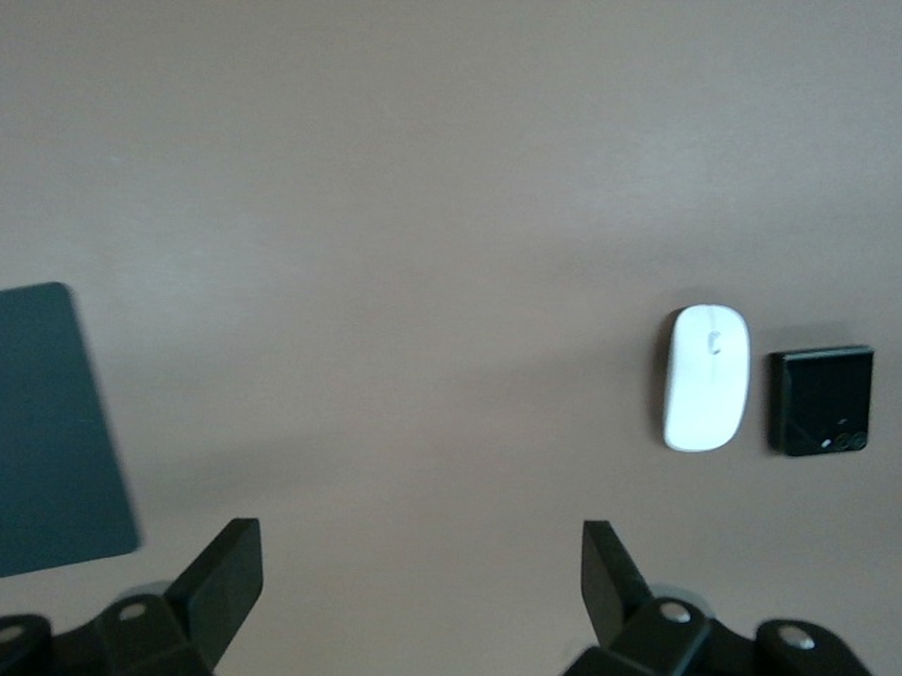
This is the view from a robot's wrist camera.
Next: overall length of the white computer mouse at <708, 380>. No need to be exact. Looks like 0.11 metres.
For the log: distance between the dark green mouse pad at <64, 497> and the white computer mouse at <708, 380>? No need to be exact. Roughly 0.48 metres.
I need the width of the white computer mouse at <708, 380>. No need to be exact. 0.06 metres wide.
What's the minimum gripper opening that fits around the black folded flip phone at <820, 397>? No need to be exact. Roughly 0.07 metres.
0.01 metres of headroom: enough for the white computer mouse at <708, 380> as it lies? No
